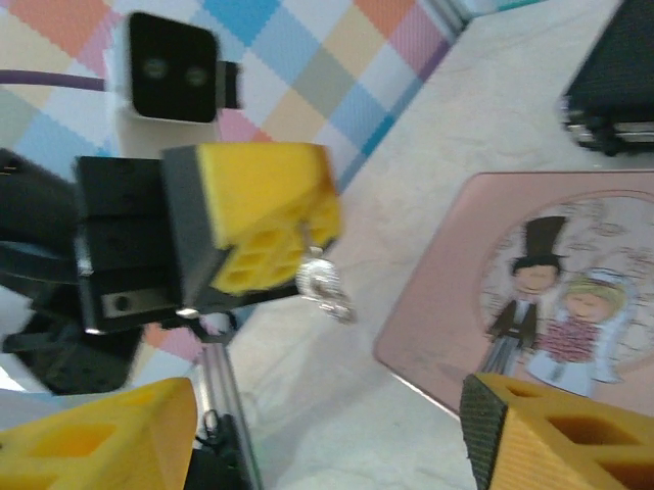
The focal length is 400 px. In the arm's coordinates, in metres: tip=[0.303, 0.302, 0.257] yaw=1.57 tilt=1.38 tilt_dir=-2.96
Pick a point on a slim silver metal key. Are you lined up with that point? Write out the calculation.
Slim silver metal key: pixel (325, 282)
Where the gripper would land if lowered vertically: below the picture
Offset right in the picture ≈ -0.002 m
Offset up in the picture ≈ 0.039 m
Picture right, in the arm's axes = (cos(yaw), sin(yaw)) = (cos(1.57), sin(1.57)) = (0.001, 1.000)
Picture up, in the arm's axes = (-sin(yaw), cos(yaw)) = (-1.000, 0.001)
Move = offset right × picture right + offset up × picture up = -0.002 × (0.001, 1.000) + 0.039 × (-1.000, 0.001) = (-0.039, -0.002) m
Target = tip + move = (0.303, 0.302) + (-0.039, -0.002) = (0.264, 0.300) m
Distance to move = √((-0.039)² + (-0.002)²) = 0.039 m
Lined up (within 0.02 m)? 0.039 ≥ 0.02, so no
